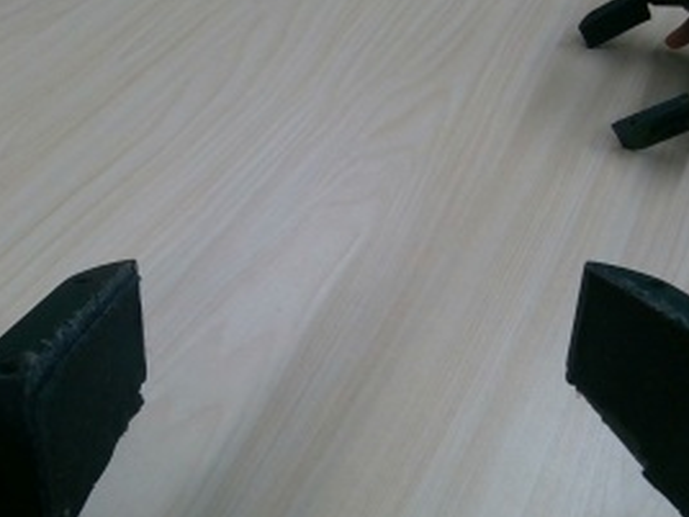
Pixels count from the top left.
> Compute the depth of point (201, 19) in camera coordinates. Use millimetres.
374
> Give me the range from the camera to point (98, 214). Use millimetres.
284
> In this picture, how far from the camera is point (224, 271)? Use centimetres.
27.4
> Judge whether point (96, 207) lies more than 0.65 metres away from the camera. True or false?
false
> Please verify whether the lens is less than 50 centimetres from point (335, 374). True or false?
true
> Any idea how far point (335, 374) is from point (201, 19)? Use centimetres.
26.4
